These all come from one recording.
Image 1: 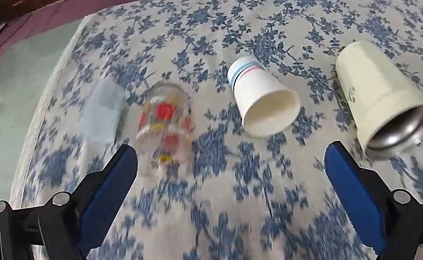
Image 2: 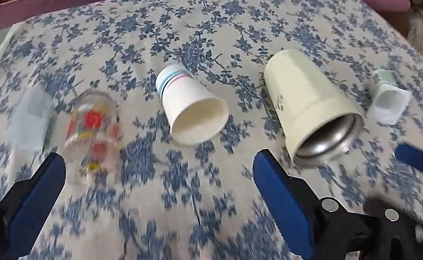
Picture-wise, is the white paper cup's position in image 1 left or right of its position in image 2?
Right.
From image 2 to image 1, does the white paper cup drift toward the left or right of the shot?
Right.
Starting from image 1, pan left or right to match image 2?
Right.
